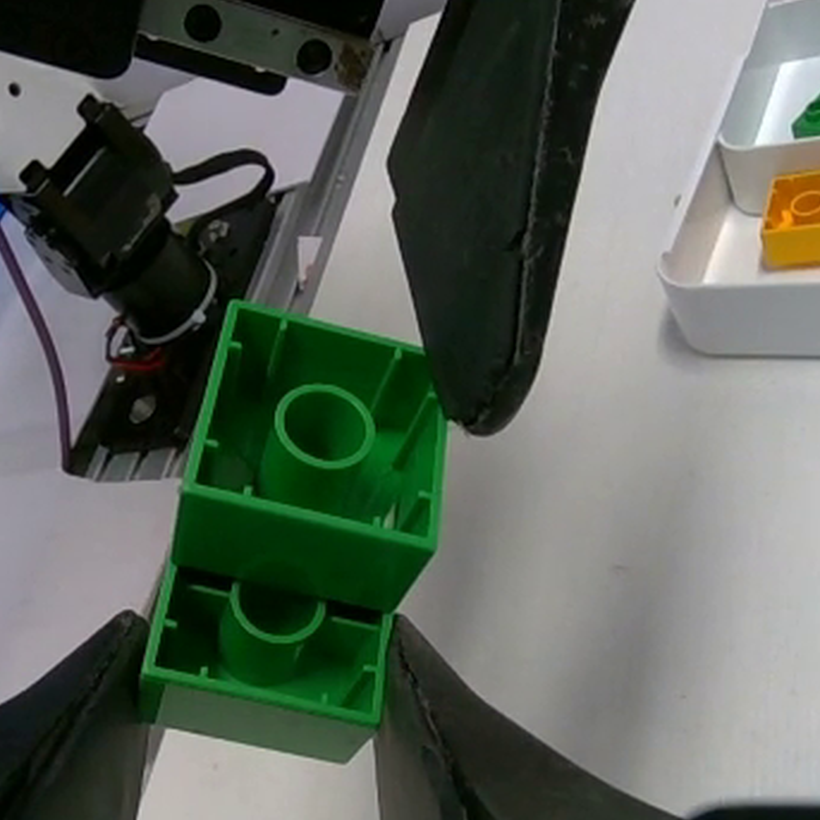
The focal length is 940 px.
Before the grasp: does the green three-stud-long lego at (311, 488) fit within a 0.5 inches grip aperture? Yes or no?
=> no
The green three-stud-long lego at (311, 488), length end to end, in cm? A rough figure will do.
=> 6 centimeters
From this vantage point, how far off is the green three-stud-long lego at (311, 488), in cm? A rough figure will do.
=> 12 centimeters
